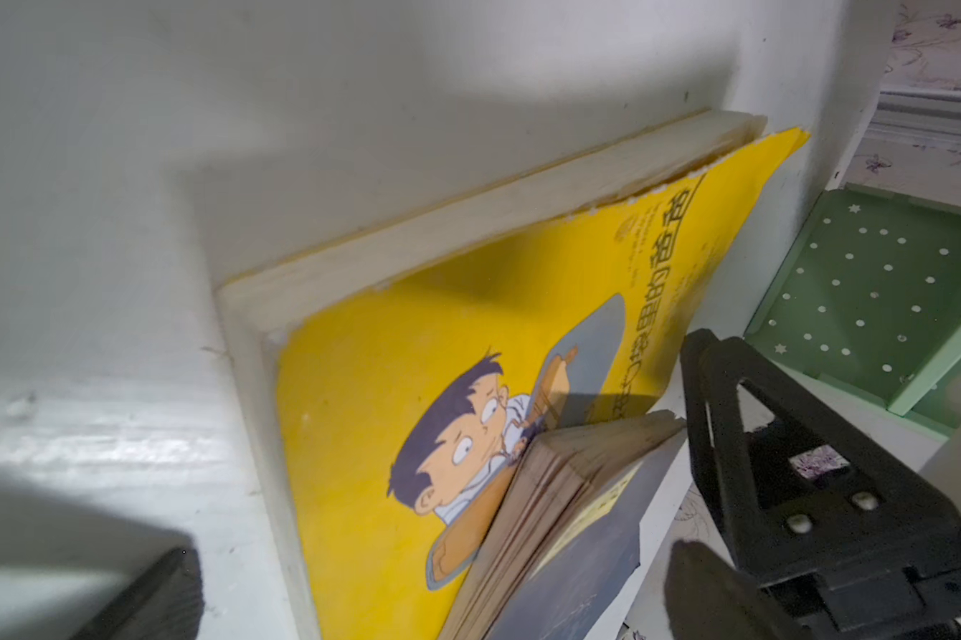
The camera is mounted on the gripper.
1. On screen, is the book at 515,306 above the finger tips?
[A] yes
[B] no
A
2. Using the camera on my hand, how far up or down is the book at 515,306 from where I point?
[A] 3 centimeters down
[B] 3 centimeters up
B
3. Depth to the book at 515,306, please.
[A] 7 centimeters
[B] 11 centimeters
B
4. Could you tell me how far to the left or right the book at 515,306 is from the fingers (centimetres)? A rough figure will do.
2 centimeters to the right
